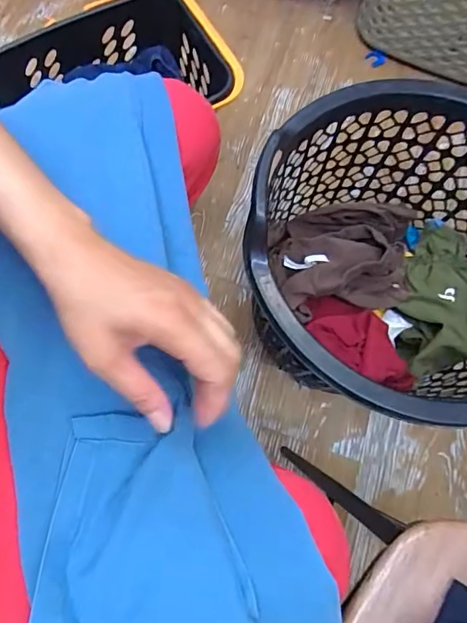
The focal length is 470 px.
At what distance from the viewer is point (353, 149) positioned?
2.544 feet

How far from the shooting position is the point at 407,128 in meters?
0.756

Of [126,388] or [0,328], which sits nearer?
[126,388]

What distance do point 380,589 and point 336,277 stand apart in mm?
395

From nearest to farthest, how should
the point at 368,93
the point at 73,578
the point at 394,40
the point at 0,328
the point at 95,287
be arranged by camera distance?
the point at 95,287 → the point at 73,578 → the point at 0,328 → the point at 368,93 → the point at 394,40

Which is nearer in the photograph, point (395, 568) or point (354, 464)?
point (395, 568)

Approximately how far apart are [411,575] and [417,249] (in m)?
0.590

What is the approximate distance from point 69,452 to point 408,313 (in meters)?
0.644

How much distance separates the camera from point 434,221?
0.873 metres

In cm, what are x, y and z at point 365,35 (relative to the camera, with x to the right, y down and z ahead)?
(29.0, -62.2, 108.6)

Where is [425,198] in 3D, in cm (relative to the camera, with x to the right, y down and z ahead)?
(32.3, -19.6, 85.7)

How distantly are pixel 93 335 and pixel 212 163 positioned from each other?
27.1 centimetres

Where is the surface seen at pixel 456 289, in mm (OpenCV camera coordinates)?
(347, -37, 802)

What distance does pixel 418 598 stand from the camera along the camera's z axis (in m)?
0.424

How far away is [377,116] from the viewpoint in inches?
28.22

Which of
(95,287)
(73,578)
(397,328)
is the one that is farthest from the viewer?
(397,328)

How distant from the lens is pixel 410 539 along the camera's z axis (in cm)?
44.3

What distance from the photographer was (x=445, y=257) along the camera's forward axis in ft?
2.816

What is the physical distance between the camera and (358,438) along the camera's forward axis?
89.4 centimetres

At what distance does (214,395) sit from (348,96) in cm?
54.6

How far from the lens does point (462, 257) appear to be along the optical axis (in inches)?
33.54

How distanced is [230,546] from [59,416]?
0.481 feet
